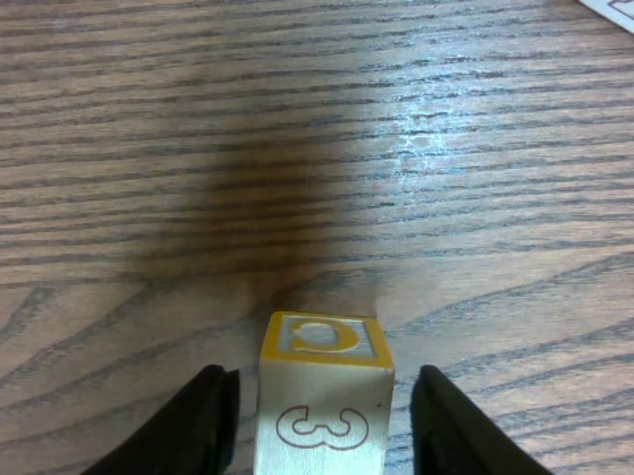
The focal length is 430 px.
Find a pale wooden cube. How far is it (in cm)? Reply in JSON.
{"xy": [325, 360], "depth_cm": 9.1}
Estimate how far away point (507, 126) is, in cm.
11.0
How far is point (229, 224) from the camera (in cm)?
11.7
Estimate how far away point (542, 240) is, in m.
0.114
